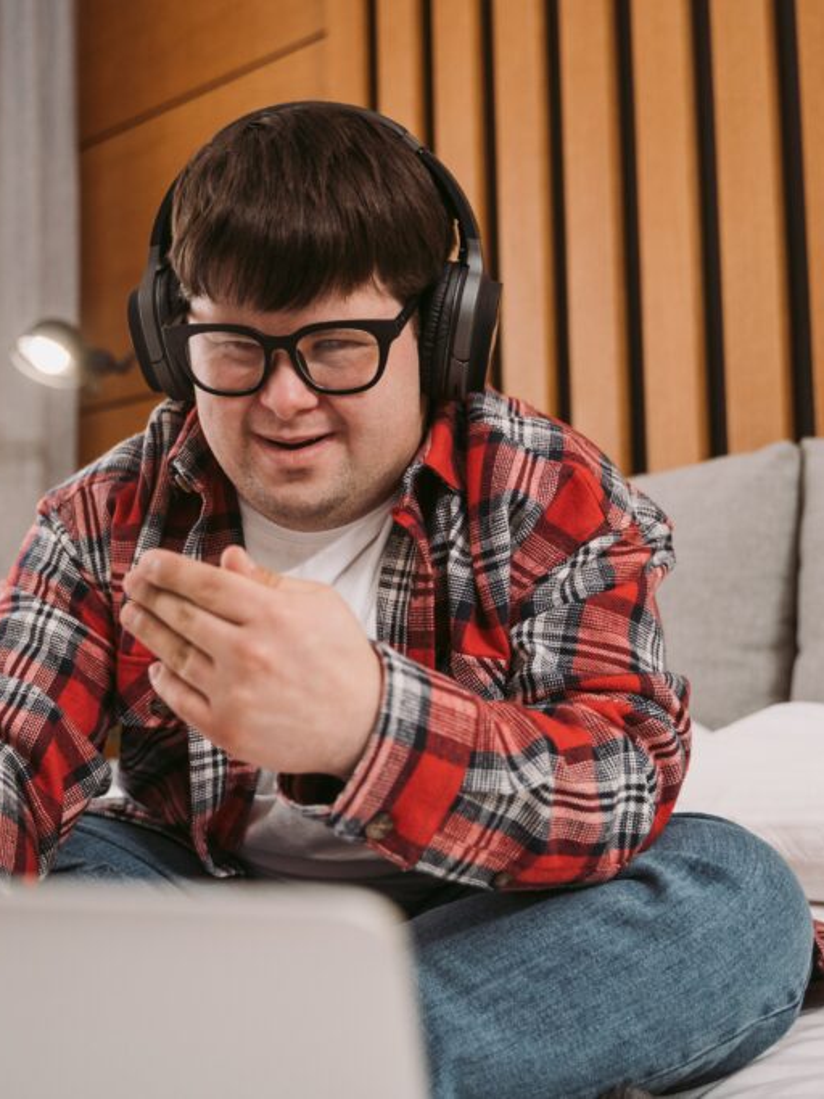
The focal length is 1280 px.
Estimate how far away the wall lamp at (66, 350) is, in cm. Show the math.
Edge pixels: (29, 326), (126, 373)
Physical size: about 20.6 cm
Size in pixels = sqrt((126 - 29)^2 + (373 - 326)^2) = 108 px
Depth = focal length * physical size / size in pixels = 1280 * 20.6 / 108 = 244.1 cm
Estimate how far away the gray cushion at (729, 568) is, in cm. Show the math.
Edge pixels: (718, 458), (763, 708)
Physical size: about 31.4 cm
Size in pixels = sqrt((763 - 718)^2 + (708 - 458)^2) = 254 px
Depth = focal length * physical size / size in pixels = 1280 * 31.4 / 254 = 158.2 cm
